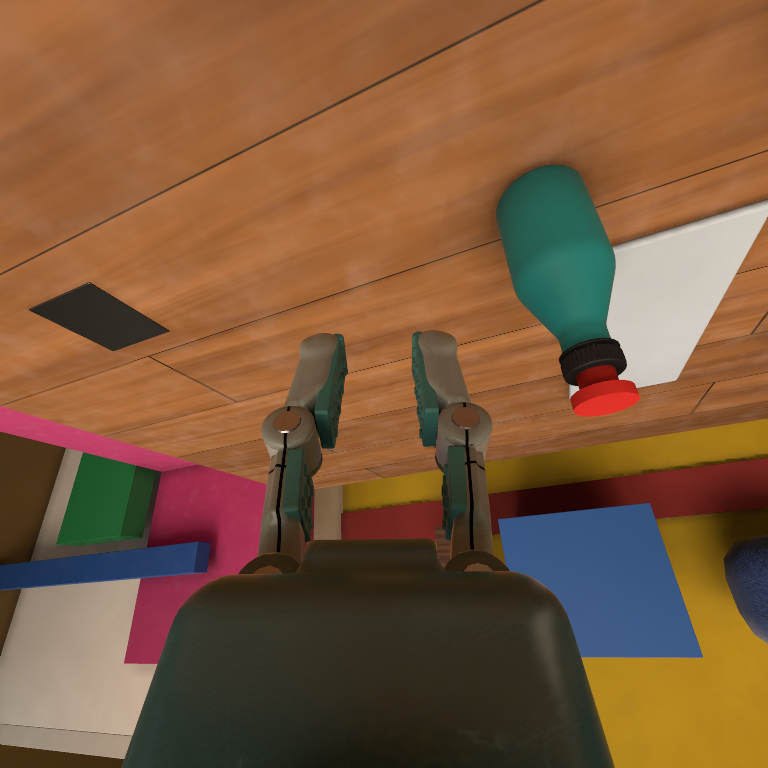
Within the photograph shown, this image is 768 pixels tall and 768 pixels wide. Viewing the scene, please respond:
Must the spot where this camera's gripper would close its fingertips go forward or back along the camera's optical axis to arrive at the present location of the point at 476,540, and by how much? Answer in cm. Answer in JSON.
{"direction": "back", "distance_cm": 4.3}

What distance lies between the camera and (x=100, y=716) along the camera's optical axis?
3.793ft

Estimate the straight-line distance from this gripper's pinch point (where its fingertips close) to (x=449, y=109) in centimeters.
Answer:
18.9

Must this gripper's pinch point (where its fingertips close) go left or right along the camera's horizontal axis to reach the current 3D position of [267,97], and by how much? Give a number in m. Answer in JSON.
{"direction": "left", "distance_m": 0.061}

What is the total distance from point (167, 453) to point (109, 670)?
0.979 m

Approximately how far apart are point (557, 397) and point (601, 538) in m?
0.785

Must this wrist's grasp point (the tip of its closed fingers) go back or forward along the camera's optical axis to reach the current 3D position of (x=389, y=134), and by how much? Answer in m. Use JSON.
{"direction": "forward", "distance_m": 0.116}

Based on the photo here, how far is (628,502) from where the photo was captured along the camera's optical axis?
147.7 cm

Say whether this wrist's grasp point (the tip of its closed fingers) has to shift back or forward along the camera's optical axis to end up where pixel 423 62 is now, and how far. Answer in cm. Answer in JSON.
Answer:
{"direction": "forward", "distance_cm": 8.4}

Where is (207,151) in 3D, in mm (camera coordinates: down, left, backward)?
(-139, 106, -239)

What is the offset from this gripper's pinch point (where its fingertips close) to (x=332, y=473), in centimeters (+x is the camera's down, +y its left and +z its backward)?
(21.1, 11.8, -80.7)

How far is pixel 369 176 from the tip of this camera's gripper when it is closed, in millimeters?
192

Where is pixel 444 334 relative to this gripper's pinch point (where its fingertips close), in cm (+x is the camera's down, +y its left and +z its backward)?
(-1.2, -2.0, 0.0)

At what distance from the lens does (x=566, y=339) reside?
0.226 metres

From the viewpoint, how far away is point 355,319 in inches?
15.64

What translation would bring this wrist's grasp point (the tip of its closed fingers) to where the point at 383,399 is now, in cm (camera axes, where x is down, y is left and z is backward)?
(2.5, -0.1, -45.2)

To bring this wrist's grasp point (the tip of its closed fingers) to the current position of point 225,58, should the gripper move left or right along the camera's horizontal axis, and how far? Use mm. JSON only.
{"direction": "left", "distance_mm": 77}

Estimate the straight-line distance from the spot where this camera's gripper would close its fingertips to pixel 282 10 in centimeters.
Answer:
18.5

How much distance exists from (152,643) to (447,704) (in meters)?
1.464

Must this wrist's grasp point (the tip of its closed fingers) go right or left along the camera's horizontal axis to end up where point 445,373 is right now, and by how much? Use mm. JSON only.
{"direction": "right", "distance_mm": 18}
